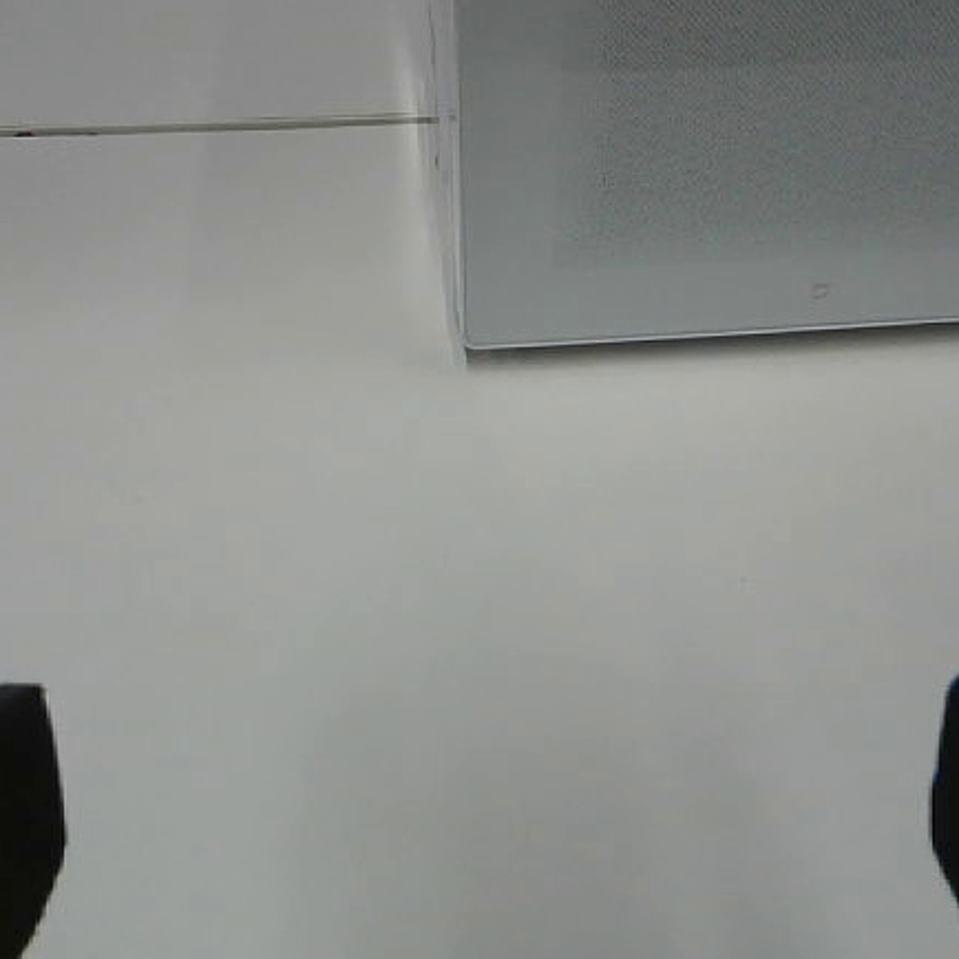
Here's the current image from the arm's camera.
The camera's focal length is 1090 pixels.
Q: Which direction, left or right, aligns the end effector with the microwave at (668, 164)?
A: Right.
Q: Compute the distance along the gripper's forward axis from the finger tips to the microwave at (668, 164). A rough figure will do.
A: Approximately 34cm.
